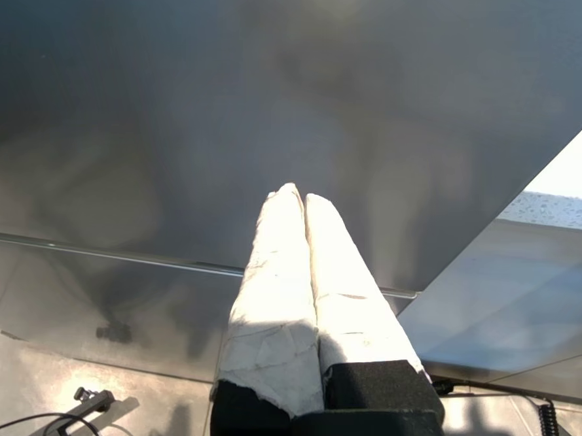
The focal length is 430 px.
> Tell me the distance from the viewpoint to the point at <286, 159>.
10.1 inches
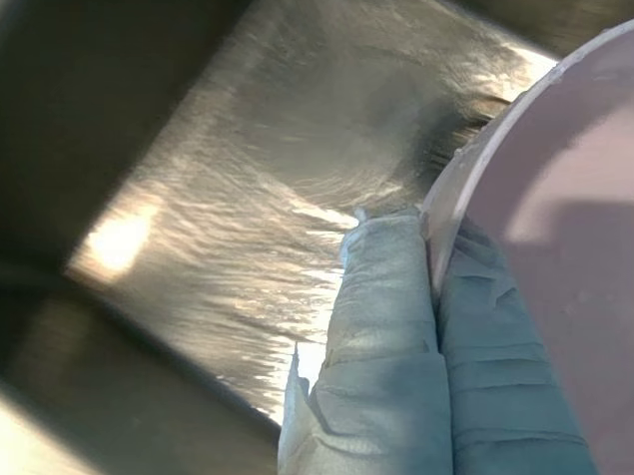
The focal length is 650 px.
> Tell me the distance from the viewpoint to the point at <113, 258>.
21.0 inches
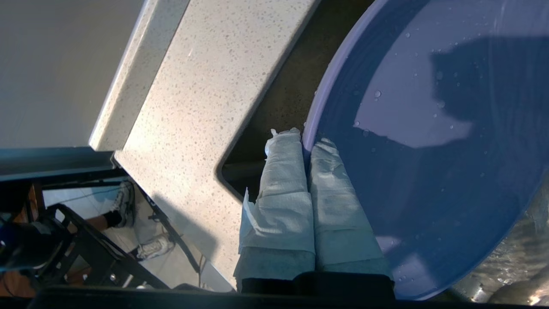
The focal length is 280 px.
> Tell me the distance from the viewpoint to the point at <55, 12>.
11.0 inches
